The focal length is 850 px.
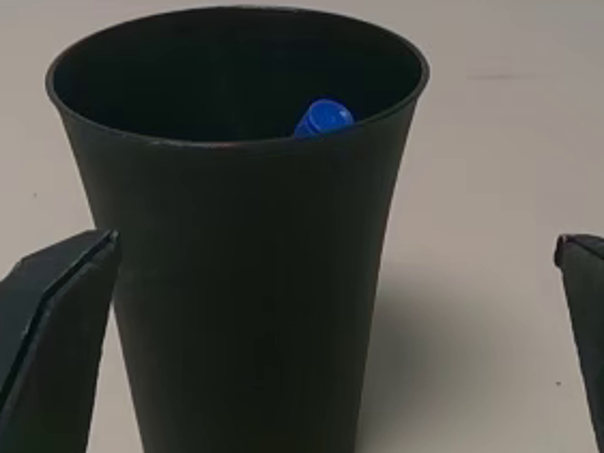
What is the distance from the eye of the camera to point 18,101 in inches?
17.64

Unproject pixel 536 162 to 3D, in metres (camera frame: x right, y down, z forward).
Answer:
(0.108, -0.030, 0.397)

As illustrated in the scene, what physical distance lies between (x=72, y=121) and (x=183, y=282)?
41 millimetres

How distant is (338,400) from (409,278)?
10.8cm

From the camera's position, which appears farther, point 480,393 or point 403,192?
point 403,192

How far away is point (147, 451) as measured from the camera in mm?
230

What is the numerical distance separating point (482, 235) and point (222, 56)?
0.523 ft

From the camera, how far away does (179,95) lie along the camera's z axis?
8.67 inches

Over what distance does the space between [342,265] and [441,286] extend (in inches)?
5.24

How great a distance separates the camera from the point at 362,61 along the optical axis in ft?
0.692

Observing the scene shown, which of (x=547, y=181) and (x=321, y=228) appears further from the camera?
(x=547, y=181)

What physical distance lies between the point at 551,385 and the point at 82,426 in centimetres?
19.3

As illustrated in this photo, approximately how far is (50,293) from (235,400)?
102mm

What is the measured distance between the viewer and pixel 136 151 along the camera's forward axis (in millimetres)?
157

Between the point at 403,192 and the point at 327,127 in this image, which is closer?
the point at 327,127

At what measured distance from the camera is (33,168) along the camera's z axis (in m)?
0.384

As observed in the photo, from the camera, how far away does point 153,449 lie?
222 millimetres

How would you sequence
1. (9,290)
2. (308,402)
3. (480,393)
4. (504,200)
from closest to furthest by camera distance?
(9,290) < (308,402) < (480,393) < (504,200)

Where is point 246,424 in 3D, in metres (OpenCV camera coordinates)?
(-0.013, 0.047, 0.202)

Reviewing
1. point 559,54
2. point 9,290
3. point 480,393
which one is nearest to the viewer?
point 9,290

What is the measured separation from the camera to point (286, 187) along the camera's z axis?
0.162m

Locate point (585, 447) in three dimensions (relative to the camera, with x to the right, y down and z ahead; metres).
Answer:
(0.080, 0.063, 0.247)

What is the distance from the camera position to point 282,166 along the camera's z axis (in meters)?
0.158
